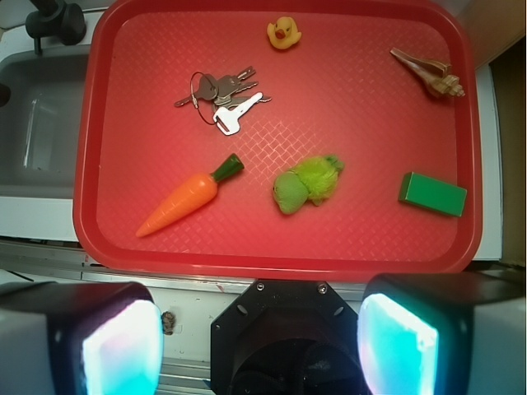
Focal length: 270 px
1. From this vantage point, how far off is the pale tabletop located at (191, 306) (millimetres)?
270 mm
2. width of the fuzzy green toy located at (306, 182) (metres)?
0.042 m
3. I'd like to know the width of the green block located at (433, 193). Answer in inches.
1.2 in
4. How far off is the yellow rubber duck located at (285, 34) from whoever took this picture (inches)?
10.5 in
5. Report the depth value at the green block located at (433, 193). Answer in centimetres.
25.6 cm
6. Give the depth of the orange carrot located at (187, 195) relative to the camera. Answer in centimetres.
25.6 cm
